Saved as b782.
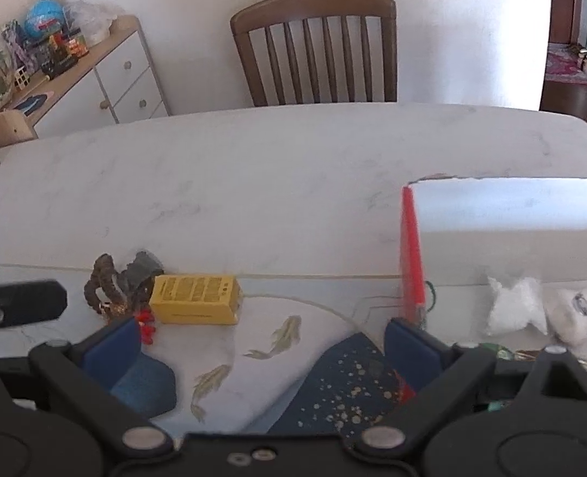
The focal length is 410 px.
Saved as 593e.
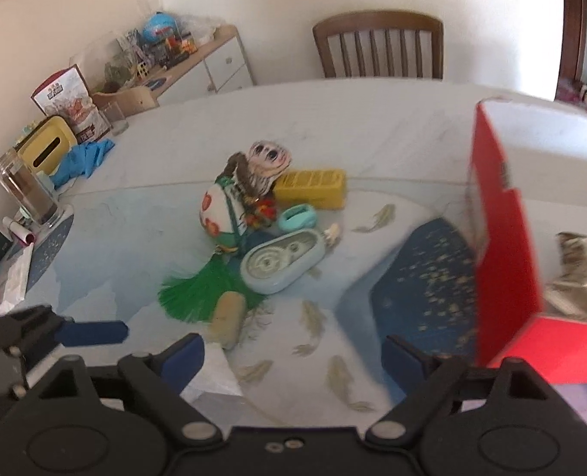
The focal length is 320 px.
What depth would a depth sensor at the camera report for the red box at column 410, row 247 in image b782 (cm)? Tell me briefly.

22.8 centimeters from the camera.

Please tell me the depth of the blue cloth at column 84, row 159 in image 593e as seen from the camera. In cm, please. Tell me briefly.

59.3 centimeters or so.

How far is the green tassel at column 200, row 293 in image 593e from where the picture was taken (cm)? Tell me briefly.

30.6 centimeters from the camera.

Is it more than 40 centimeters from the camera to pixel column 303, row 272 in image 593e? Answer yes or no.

no

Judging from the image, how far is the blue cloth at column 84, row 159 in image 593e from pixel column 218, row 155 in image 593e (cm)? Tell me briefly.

Approximately 37.1 centimeters.

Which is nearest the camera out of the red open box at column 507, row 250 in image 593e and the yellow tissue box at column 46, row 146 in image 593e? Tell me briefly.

Should be the red open box.

